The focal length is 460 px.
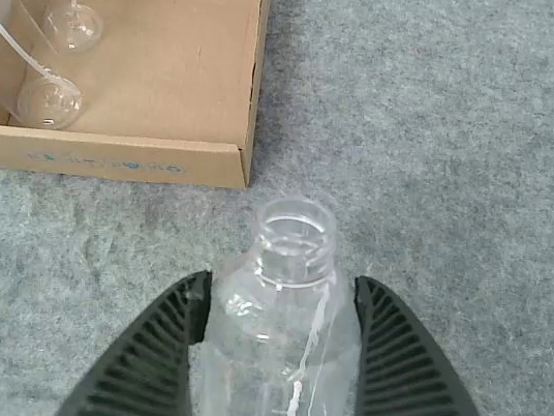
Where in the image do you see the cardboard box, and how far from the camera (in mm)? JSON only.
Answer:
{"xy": [117, 154], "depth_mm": 249}

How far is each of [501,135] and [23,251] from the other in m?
0.300

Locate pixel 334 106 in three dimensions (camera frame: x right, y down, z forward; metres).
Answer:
(0.038, -0.067, 0.304)

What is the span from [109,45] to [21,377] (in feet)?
0.694

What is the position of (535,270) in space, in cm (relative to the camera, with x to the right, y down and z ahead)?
(15.0, 3.6, 26.4)

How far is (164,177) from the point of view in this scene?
0.901ft

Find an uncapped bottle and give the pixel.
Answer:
(277,347)

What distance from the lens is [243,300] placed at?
5.01 inches

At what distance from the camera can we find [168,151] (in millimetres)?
236

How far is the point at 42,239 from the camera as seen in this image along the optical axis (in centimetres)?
28.1

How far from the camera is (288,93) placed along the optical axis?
12.13 inches

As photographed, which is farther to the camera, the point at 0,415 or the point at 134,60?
the point at 134,60

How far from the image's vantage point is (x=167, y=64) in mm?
315

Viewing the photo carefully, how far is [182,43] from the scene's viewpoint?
0.321m

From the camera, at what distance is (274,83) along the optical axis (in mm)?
311

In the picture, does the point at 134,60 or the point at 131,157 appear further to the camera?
the point at 134,60

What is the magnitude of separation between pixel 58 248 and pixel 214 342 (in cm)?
18.6

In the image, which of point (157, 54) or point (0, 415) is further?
point (157, 54)

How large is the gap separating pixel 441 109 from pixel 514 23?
0.090m
